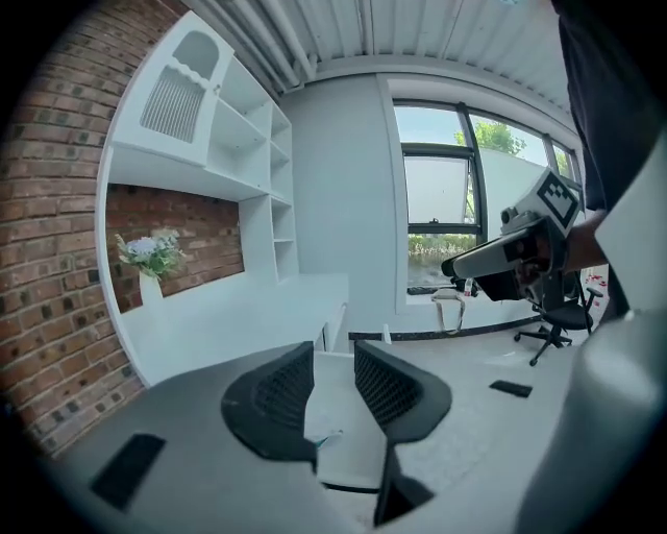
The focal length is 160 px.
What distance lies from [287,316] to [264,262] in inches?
18.12

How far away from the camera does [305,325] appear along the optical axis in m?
0.450

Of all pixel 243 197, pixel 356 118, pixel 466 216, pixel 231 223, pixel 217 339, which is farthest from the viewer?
pixel 466 216

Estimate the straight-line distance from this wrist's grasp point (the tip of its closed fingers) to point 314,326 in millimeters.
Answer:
368

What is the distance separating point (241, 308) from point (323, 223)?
0.961 meters

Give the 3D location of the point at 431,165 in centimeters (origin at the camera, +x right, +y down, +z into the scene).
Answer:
(103.0, -106.1, 136.2)

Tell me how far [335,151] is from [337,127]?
266 millimetres

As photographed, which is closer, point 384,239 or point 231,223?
point 231,223

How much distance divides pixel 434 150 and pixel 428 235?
2.984 feet

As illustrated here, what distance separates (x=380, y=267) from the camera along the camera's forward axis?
1.320 metres

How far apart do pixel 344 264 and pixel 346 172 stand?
2.597 ft

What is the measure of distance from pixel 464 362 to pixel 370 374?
157.9cm

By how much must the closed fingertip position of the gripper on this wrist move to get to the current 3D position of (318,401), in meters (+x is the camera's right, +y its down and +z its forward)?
(-0.055, 0.329, 0.250)

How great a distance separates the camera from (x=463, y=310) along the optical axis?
3.942 ft

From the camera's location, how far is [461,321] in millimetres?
1218

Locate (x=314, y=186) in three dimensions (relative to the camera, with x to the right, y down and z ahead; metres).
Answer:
(-0.182, -0.685, 1.283)

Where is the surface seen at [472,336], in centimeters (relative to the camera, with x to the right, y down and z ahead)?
(139.8, 73.0, 122.3)

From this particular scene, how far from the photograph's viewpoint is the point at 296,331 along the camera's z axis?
1.377 ft

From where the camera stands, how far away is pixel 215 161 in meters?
0.623

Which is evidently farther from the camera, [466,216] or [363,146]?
[466,216]

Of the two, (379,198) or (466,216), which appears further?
(466,216)

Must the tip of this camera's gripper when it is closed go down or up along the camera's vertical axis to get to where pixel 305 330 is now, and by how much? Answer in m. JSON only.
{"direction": "down", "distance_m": 0.133}

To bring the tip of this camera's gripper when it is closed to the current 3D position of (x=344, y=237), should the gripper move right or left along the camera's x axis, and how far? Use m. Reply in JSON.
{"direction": "right", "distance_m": 0.070}

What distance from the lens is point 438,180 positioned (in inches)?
54.50

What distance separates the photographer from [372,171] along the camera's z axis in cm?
120.2

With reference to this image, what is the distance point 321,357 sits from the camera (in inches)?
18.51

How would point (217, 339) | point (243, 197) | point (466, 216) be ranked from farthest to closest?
point (466, 216) > point (243, 197) > point (217, 339)
